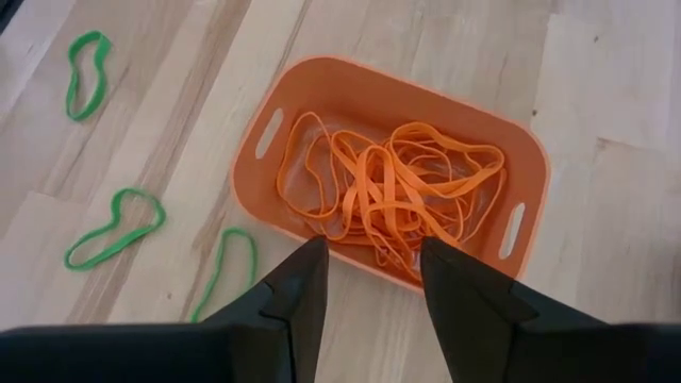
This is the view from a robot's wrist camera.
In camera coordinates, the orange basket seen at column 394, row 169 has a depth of twenty centimetres.
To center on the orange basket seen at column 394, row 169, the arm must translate right.
